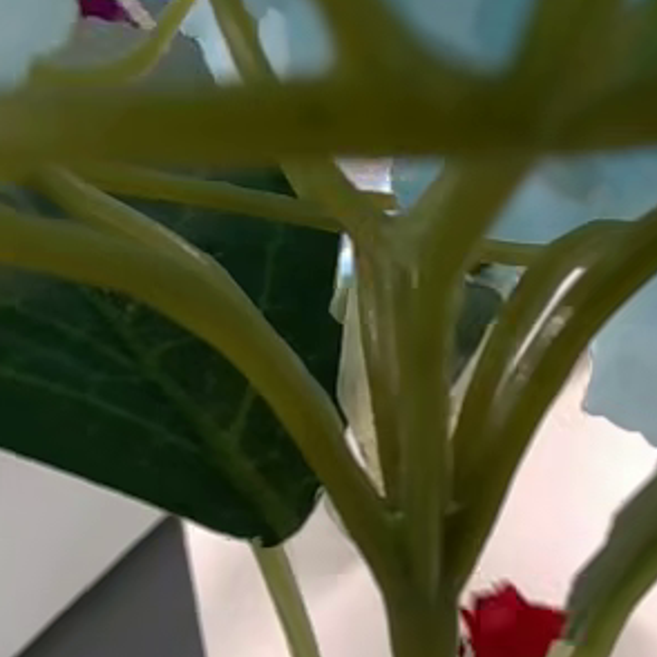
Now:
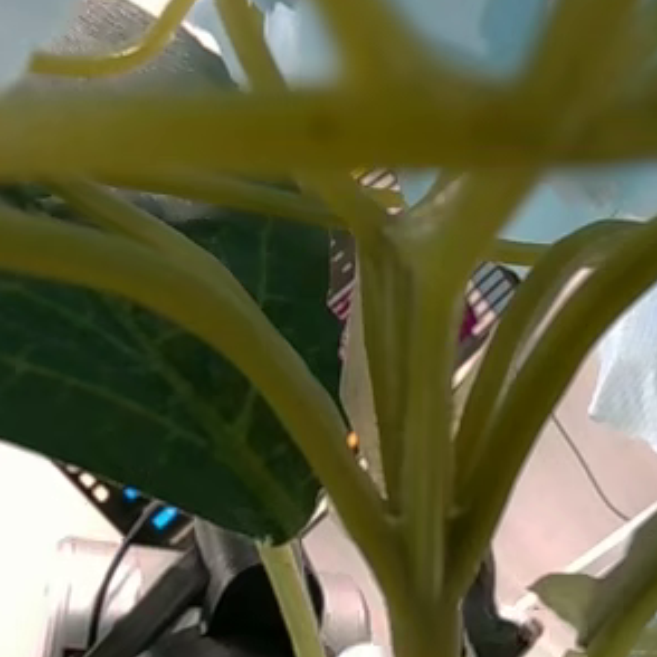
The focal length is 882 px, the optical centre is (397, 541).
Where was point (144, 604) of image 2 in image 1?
out of view
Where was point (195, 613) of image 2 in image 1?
out of view
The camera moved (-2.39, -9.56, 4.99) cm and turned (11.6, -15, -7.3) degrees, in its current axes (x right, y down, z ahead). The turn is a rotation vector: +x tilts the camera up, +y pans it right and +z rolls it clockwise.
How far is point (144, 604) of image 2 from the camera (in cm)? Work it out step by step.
Match in image 1: out of view, so can't triangulate
Estimated depth ~ 28.9 cm
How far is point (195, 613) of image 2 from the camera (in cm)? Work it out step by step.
Match in image 1: out of view, so can't triangulate
Estimated depth ~ 29.0 cm
